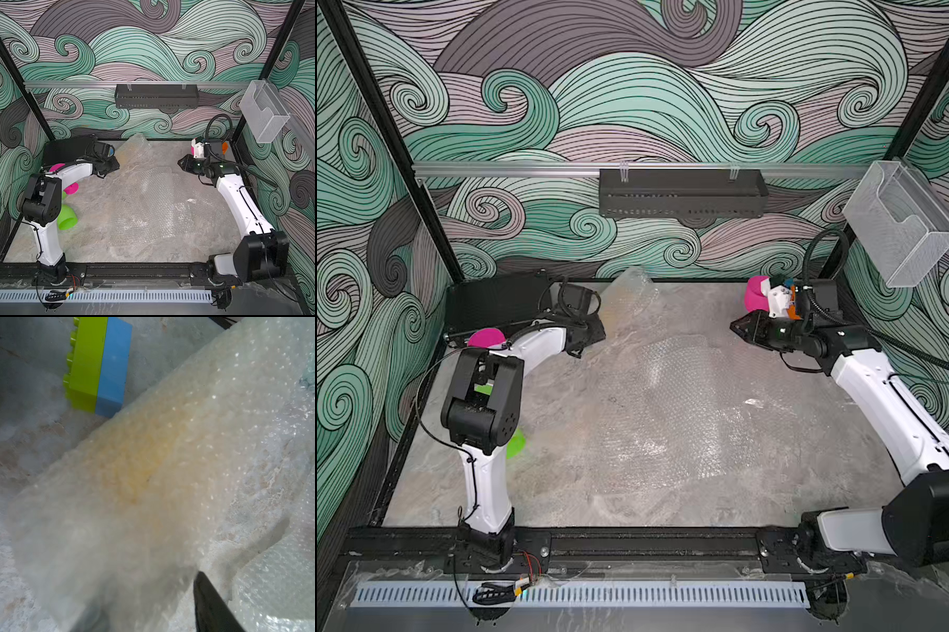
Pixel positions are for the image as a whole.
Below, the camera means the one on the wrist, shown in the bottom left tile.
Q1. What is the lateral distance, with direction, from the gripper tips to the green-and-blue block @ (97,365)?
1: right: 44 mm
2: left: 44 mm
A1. 2

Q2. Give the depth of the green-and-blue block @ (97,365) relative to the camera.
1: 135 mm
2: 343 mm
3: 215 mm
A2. 1

